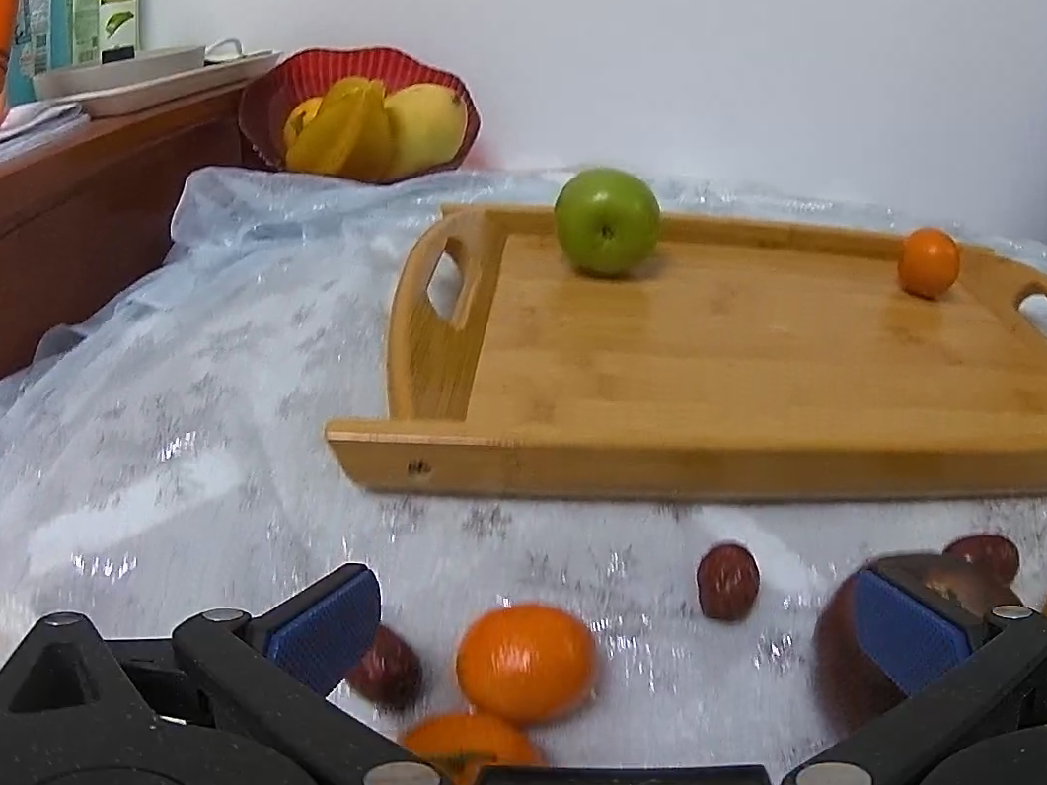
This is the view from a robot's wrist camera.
Query: Taking the glossy green apple as the reference point, is the bamboo tray seen at column 765, row 358 to the right or to the left in the picture?
Result: Right.
Query: Direction check: does moving the glossy green apple to the red fluted bowl seen at column 305, row 77 mean going left or right in the image?
Result: Left.
Query: Quick check: is the glossy green apple more than 2.3 centimetres wide?
Result: Yes.
Query: Judging by the image, which way, down or up, should the bamboo tray seen at column 765, row 358 go to reach the red fluted bowl seen at column 305, row 77?
Result: Up.
Query: Relative to where the red fluted bowl seen at column 305, row 77 is, is the bamboo tray seen at column 765, row 358 closer to the lens or farther from it?
Result: Closer.
Query: On the screen, to get to the glossy green apple, which vertical direction does the bamboo tray seen at column 765, row 358 need to take?
Result: Up.
Query: Depth from the camera, the glossy green apple as reference: is the red fluted bowl seen at column 305, row 77 closer or farther?
Result: Farther.
